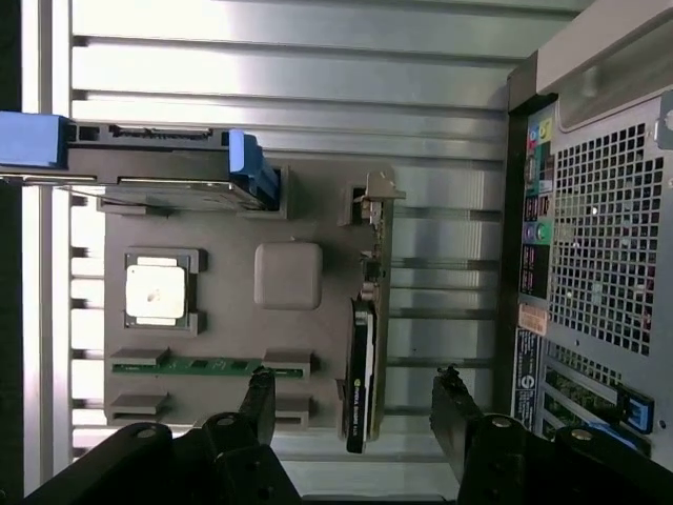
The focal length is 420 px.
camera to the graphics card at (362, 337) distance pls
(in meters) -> 0.246 meters
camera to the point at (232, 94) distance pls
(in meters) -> 0.317 meters
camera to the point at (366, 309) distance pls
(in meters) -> 0.252 meters
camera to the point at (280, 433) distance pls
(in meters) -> 0.331 meters
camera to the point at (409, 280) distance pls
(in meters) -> 0.329 meters
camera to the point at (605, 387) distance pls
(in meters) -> 0.220 meters
